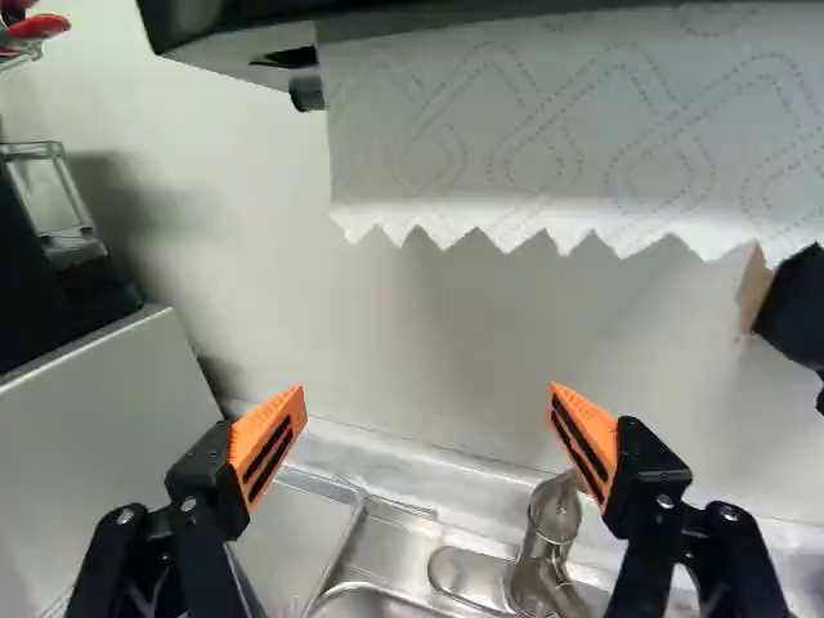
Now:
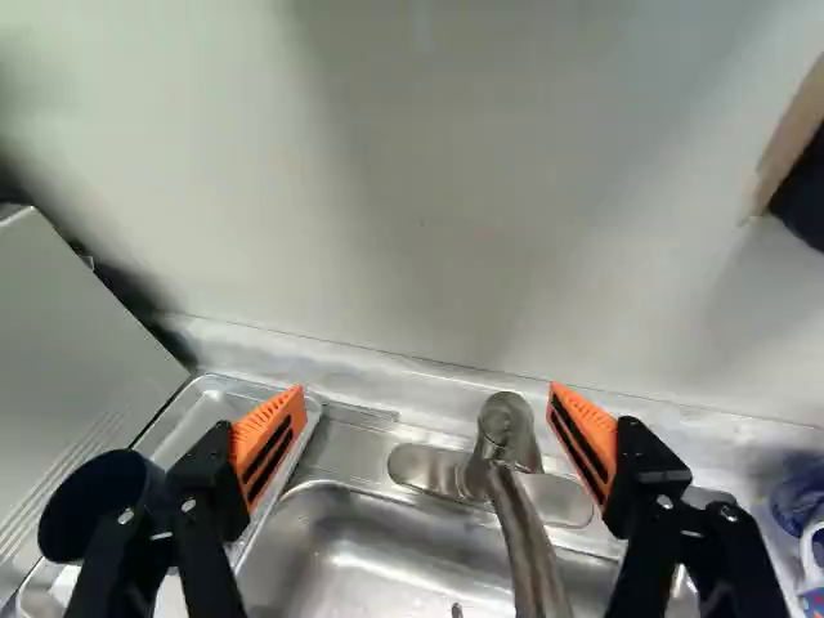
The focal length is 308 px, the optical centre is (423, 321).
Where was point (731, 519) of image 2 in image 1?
on the gripper
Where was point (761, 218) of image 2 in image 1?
[750, 336]
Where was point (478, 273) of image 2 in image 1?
[520, 374]
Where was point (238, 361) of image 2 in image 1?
hidden
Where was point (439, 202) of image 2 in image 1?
[491, 318]
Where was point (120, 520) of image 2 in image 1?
on the gripper
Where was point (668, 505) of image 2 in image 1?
on the gripper
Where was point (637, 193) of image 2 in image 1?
[646, 317]
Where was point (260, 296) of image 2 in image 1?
[325, 387]
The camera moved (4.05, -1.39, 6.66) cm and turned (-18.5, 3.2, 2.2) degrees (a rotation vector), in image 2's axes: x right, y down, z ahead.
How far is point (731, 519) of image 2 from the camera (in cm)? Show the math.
Same point in image 1: it moves with the camera, so can't triangulate
Depth by eye ~ 9.6 cm
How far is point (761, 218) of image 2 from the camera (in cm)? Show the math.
Same point in image 1: (750, 336)
Lens distortion: too large to triangulate
Depth by eye ~ 21.2 cm
